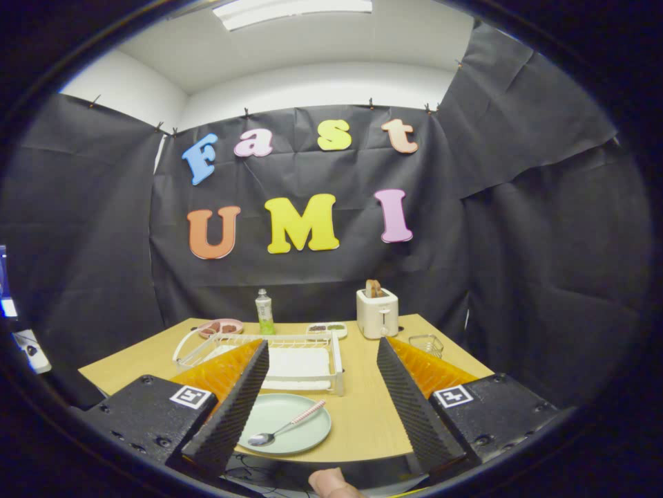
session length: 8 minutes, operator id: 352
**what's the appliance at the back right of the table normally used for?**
toasting bread

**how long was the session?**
the session was 8 minutes long.

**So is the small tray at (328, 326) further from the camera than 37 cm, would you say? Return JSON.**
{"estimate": true}

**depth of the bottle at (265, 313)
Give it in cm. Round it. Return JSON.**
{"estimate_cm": 79}

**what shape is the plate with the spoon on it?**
it's round.

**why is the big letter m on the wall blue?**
it isn't blue, the letter m is yellow.

